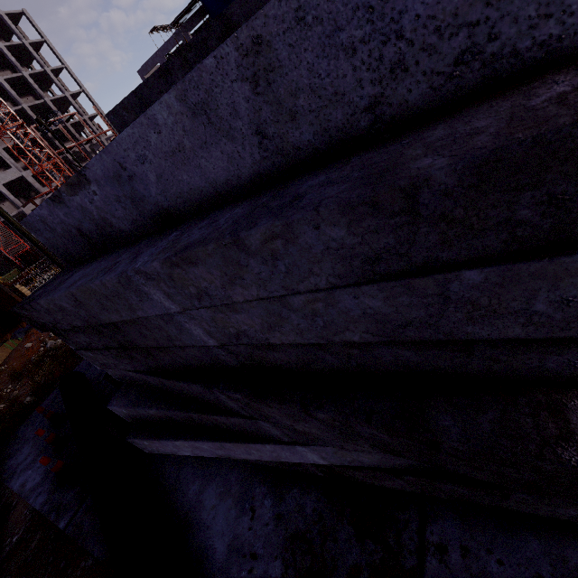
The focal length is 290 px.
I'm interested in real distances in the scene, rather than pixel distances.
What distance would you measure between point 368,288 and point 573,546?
2143 mm

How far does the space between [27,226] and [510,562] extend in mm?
4344

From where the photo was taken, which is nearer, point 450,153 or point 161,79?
point 450,153

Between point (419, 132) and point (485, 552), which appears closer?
point (419, 132)

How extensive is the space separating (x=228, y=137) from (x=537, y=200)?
3.68ft

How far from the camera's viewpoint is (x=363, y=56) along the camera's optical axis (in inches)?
35.4

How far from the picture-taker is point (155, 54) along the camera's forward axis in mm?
31109

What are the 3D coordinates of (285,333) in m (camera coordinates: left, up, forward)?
(0.01, -0.20, 1.31)

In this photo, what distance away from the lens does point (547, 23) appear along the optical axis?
721 millimetres

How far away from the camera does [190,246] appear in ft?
3.91

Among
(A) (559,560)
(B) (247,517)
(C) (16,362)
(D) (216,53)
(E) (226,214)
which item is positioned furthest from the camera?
(C) (16,362)

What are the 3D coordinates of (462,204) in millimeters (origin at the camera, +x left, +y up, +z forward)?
(-415, 201, 689)

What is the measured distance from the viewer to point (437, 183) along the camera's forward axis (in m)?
0.68

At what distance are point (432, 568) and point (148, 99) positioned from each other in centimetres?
471

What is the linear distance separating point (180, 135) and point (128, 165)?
1.50 ft

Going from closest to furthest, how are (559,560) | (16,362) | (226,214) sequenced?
(226,214), (559,560), (16,362)

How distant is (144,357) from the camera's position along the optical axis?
2.21 m

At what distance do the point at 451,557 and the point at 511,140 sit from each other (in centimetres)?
246

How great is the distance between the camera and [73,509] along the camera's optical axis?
3.72 meters

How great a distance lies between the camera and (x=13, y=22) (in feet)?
159

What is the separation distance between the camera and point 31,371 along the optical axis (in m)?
8.82

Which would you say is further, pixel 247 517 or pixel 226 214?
pixel 247 517

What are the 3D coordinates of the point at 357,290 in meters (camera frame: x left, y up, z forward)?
(-0.23, 0.00, 0.98)
